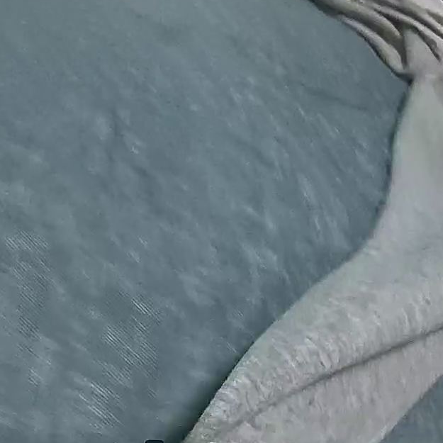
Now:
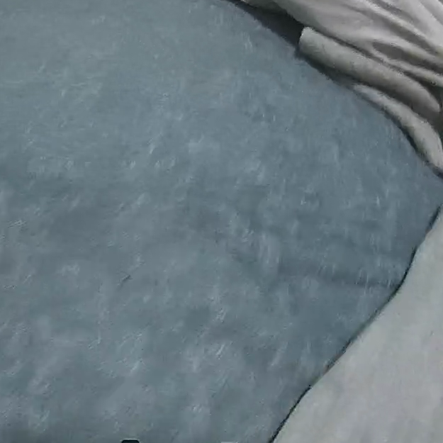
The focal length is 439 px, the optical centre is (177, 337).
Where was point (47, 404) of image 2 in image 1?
[157, 93]
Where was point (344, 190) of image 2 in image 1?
[324, 60]
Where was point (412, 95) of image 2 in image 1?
[379, 24]
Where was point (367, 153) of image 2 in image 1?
[343, 49]
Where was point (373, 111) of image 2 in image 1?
[352, 34]
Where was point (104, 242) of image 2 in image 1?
[185, 46]
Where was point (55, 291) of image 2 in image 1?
[160, 58]
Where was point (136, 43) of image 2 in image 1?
out of view
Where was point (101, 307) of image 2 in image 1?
[185, 67]
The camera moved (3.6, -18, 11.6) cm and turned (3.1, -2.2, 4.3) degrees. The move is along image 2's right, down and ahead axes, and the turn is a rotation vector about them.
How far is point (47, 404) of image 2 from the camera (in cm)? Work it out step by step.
In image 1: (157, 93)
Lens distortion: too large to triangulate
Depth by eye: about 16.5 cm
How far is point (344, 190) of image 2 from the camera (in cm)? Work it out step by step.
In image 1: (324, 60)
Lens distortion: too large to triangulate
Depth by eye: about 26.1 cm
